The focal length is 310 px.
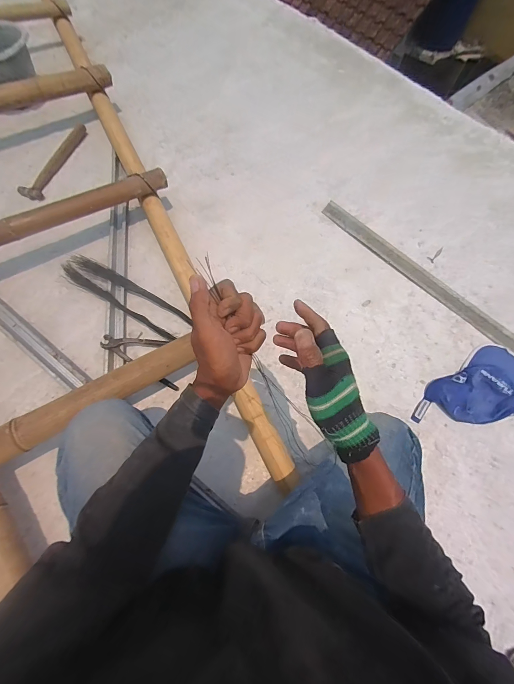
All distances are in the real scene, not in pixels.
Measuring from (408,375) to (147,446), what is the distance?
70.6cm

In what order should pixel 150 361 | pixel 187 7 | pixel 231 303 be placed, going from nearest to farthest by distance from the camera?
pixel 231 303
pixel 150 361
pixel 187 7

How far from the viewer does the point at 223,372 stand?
13.49 inches

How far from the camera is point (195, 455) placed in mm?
375

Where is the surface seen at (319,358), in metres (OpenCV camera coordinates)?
(0.069, 0.018, 0.347)

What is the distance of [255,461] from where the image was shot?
0.74 m

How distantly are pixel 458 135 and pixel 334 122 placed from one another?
46.0 centimetres

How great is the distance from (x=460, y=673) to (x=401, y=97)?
1.58 metres

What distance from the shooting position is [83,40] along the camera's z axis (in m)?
1.23

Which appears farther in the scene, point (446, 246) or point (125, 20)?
point (125, 20)

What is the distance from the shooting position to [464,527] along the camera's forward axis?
2.301 ft

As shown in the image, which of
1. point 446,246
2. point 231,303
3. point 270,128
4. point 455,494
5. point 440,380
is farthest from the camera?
point 270,128

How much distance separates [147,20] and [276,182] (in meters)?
1.07

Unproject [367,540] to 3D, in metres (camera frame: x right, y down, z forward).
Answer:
(0.131, 0.236, 0.373)

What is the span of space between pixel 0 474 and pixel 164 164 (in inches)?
39.16

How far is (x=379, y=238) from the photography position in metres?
0.96

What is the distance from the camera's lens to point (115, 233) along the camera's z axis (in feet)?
3.05

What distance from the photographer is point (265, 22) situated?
134.6 centimetres

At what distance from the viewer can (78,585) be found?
0.29 m

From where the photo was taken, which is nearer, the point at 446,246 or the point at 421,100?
the point at 446,246

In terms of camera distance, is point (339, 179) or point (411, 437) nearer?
point (411, 437)

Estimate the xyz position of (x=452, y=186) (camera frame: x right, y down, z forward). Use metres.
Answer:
(0.652, -0.521, 1.052)

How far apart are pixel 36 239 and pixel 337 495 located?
3.196ft
